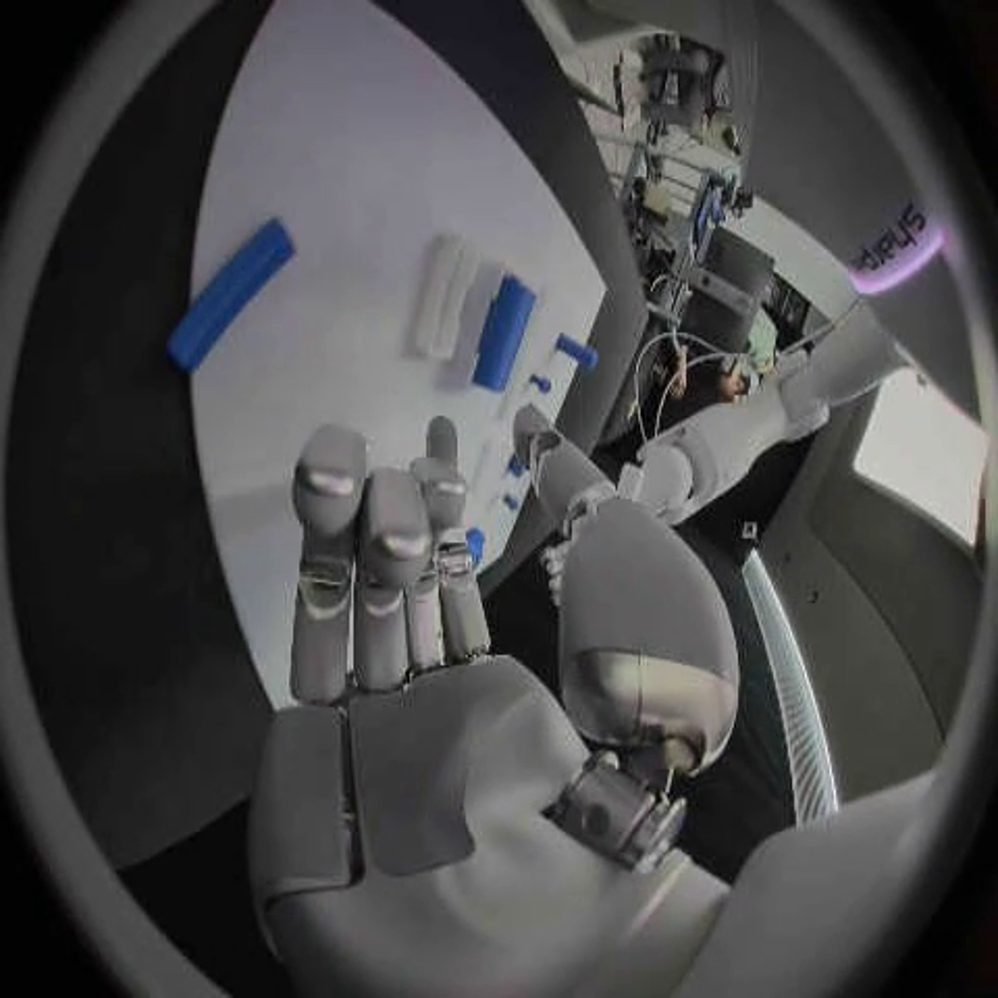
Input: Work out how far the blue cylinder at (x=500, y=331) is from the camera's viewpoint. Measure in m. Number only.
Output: 0.170
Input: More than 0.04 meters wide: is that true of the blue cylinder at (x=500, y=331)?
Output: no
